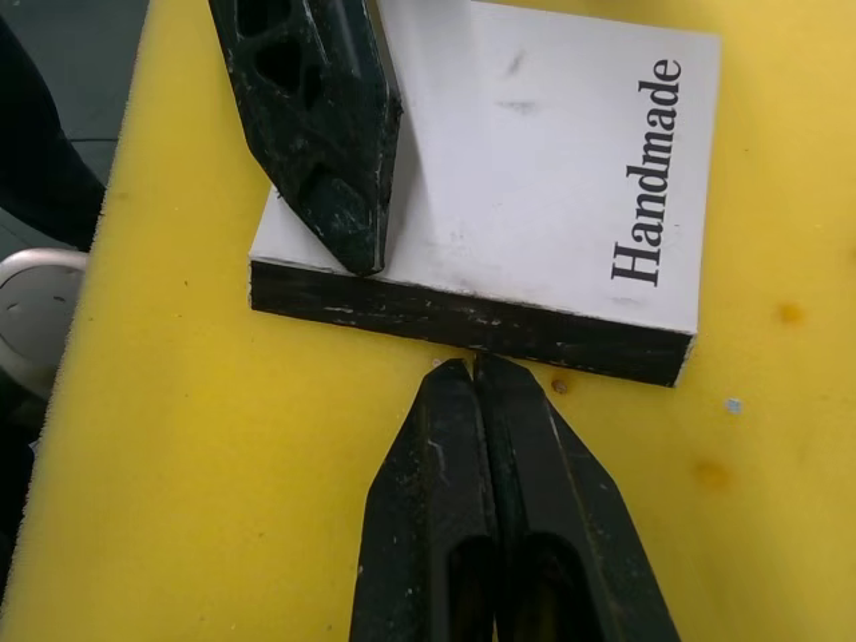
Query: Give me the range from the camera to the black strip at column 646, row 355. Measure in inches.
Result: Its depth is about 3.7 inches.
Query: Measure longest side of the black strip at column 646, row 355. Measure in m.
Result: Looks like 0.082 metres.
